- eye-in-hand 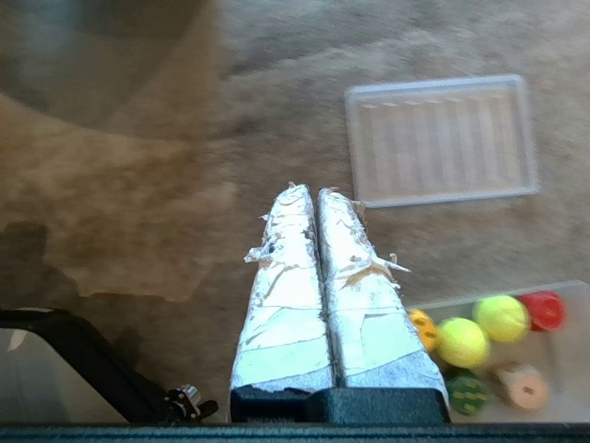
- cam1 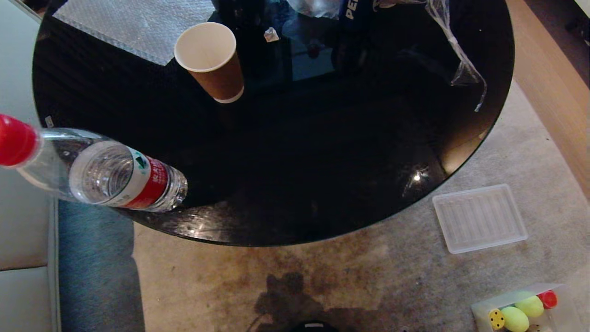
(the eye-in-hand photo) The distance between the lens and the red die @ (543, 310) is 21.1 inches.
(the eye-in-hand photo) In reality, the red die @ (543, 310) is 2.0 inches wide.
